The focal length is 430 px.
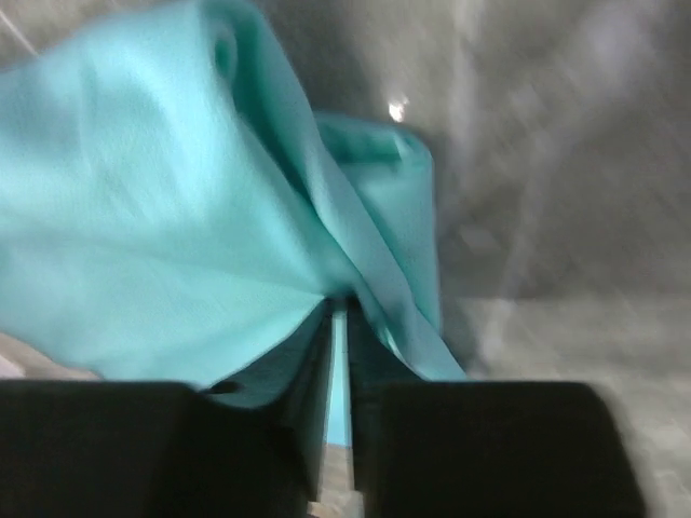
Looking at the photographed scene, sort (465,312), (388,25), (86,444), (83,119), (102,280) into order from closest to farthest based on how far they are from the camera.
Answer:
(86,444) < (388,25) < (83,119) < (465,312) < (102,280)

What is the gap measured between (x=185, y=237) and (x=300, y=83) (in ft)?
0.19

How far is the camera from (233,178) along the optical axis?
0.359ft

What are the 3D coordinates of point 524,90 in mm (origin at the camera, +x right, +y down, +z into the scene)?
(36, -35, 88)

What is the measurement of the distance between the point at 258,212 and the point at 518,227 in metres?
0.07

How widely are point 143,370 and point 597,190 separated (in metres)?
0.21

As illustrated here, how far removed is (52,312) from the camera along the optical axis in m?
0.21

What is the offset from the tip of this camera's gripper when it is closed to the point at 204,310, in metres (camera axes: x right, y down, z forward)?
(-0.054, 0.003, 0.018)

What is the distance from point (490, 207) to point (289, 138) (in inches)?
2.14

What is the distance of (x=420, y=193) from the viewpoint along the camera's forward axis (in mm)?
110

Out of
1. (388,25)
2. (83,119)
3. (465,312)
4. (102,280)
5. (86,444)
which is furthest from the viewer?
(102,280)

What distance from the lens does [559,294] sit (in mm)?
123

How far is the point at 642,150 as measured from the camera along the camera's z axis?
0.288 feet

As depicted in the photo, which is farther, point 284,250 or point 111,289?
point 111,289

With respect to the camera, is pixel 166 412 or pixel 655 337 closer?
pixel 166 412

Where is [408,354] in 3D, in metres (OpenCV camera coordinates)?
(0.018, 0.032, 0.137)

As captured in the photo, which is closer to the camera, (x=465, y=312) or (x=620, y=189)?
(x=620, y=189)

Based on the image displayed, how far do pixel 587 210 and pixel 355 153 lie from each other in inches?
2.31

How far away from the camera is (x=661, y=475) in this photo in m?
0.17

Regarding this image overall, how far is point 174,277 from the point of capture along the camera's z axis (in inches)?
6.42

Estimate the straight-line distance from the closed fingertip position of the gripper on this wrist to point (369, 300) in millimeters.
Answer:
22

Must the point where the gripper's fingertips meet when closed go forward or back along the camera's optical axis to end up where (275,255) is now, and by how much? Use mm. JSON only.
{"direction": "back", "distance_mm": 22}

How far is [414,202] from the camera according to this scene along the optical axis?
0.11 m

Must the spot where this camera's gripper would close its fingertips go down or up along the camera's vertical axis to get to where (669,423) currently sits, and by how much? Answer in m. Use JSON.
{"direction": "down", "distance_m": 0.039}

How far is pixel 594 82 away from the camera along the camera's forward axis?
0.271 ft

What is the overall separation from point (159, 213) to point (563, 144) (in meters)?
0.11

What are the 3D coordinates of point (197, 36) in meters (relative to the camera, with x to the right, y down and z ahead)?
(-0.033, -0.046, 0.088)
